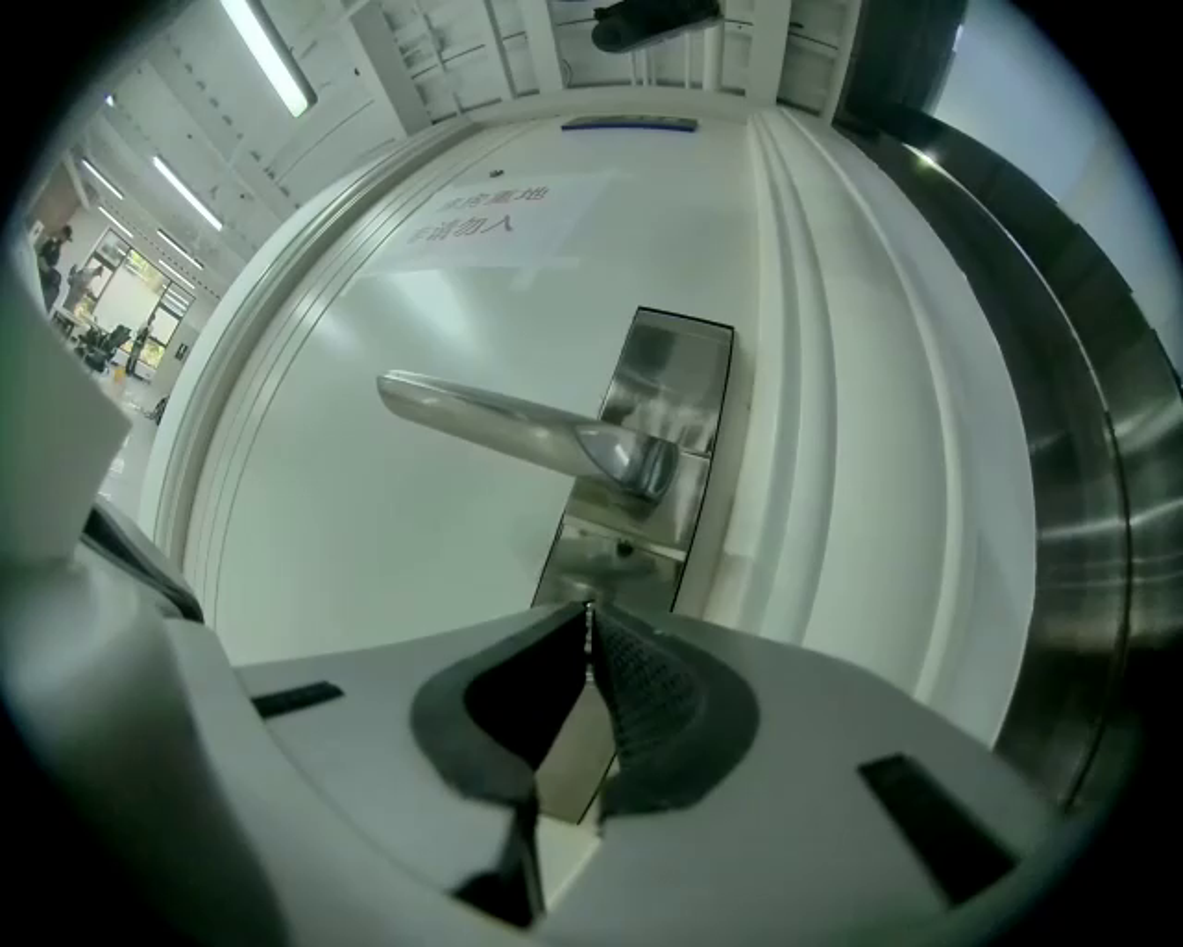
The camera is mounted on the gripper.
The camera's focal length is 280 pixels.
Q: Which has the larger distance to the camera, the steel lock plate located at column 657, row 426 or the lever handle located at column 509, row 422?
A: The steel lock plate lies farther out.
Q: Is the lever handle located at column 509, row 422 more than 1.6 in in width? Answer yes or no.
A: No
Q: How far is it from the lever handle located at column 509, row 422 over to the steel lock plate located at column 657, row 426 in inches? Round it.
A: approx 3 in
